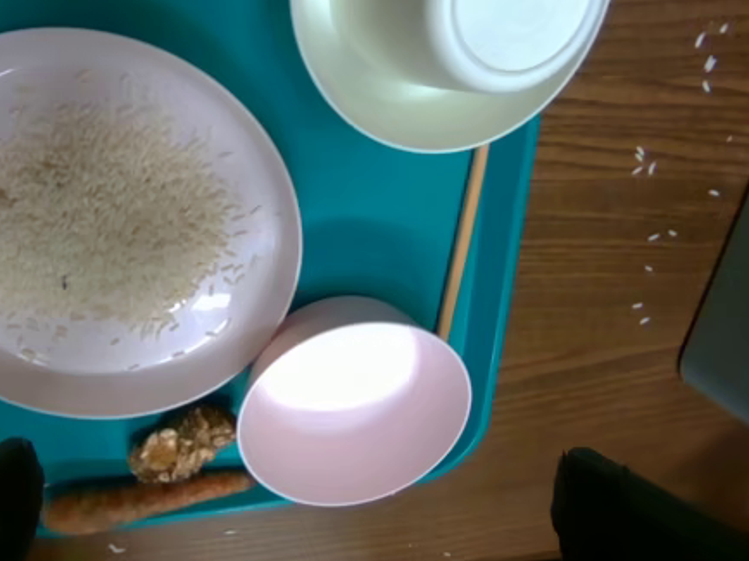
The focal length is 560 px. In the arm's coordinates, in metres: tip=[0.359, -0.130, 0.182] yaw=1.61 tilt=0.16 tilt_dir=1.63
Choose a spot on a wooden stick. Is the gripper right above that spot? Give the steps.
Wooden stick: pixel (468, 209)
Spot straight below the gripper: (234, 172)
Error right in the image: about 0.117 m
Error up in the image: about -0.024 m
Image right, in the arm's axes = (cos(yaw), sin(yaw)) = (cos(1.61), sin(1.61)) = (-0.039, 0.999)
Image up, in the arm's axes = (-sin(yaw), cos(yaw)) = (-0.999, -0.039)
Move = error right * image right + error up * image up = 0.117 * (-0.039, 0.999) + (-0.024) * (-0.999, -0.039) = (0.019, 0.118) m
New position = tip + move = (0.359, -0.130) + (0.019, 0.118) = (0.378, -0.012) m
Length of the move = sqrt(0.019^2 + 0.118^2) = 0.120 m
Lined up (within 0.02 m)? 0.120 >= 0.02, so no
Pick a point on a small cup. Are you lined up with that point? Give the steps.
Small cup: pixel (358, 399)
Spot straight below the gripper: (234, 172)
Error right in the image: about 0.067 m
Error up in the image: about -0.143 m
Image right, in the arm's axes = (cos(yaw), sin(yaw)) = (cos(1.61), sin(1.61)) = (-0.039, 0.999)
Image up, in the arm's axes = (-sin(yaw), cos(yaw)) = (-0.999, -0.039)
Move = error right * image right + error up * image up = 0.067 * (-0.039, 0.999) + (-0.143) * (-0.999, -0.039) = (0.140, 0.073) m
New position = tip + move = (0.359, -0.130) + (0.140, 0.073) = (0.499, -0.057) m
Length of the move = sqrt(0.140^2 + 0.073^2) = 0.158 m
Lined up (within 0.02 m)? 0.158 >= 0.02, so no
